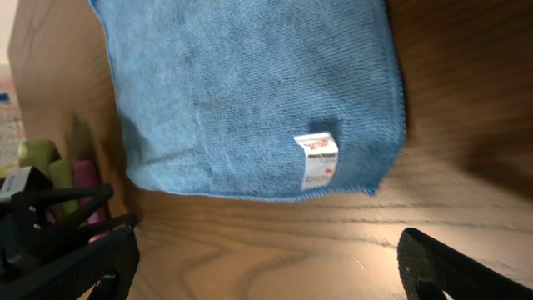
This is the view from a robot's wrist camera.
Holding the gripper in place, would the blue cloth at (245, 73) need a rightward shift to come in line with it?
yes
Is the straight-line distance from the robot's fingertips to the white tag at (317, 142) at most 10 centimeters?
yes
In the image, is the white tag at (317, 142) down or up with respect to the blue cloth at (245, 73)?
down
